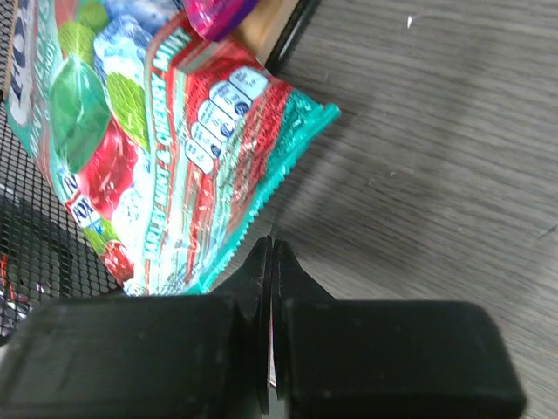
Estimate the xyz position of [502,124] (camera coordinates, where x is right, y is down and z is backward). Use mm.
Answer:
(68, -26, -103)

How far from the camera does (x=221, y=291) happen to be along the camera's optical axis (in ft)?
0.291

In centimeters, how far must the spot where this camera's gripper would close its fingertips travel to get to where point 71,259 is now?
17.1

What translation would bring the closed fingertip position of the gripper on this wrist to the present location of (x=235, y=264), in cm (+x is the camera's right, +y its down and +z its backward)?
(-1.9, 0.9, -1.8)

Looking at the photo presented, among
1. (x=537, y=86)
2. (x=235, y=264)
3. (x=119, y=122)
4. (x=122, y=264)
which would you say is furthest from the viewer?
(x=235, y=264)

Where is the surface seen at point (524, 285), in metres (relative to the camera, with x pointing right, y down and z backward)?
(0.079, 0.025, -0.109)

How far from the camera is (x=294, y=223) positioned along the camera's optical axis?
14.7cm

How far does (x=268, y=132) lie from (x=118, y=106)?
0.184ft

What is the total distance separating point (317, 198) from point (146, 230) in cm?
6.9

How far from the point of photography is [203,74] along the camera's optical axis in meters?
0.098

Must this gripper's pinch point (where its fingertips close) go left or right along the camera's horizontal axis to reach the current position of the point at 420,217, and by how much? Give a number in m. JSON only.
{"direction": "right", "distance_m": 0.053}

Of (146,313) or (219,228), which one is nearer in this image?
(146,313)

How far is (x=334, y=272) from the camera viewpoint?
14.3 centimetres

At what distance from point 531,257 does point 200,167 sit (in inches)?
4.32

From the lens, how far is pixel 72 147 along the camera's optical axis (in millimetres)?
136

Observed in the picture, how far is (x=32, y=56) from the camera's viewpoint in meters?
0.138

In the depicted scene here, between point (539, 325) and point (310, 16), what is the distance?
0.428ft

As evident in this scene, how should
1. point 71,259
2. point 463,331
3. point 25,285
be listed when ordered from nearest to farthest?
point 463,331, point 71,259, point 25,285

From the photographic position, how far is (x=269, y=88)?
96 mm

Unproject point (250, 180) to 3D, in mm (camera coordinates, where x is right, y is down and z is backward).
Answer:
(-9, -9, -108)

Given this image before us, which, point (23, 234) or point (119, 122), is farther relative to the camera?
point (23, 234)

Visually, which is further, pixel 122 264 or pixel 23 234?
pixel 23 234

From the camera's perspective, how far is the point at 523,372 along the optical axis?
3.0 centimetres

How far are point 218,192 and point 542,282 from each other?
0.354ft

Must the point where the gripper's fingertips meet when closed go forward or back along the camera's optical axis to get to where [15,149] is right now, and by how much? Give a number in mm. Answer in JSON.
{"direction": "forward", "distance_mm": 104}

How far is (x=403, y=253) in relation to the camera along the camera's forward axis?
0.416ft
